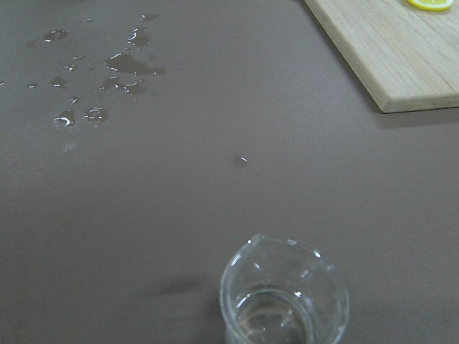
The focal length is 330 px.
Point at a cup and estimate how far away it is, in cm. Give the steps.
Location: (284, 295)
Opposite edges: (220, 289), (346, 289)
Size in pixels = 346 - 220 = 126 px
Actual size ≈ 7.3 cm
Distance = focal length × actual size / size in pixels = 330 × 7.3 / 126 = 19.1 cm
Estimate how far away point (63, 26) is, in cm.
39.9
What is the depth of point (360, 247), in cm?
21.1
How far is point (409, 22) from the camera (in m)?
0.379
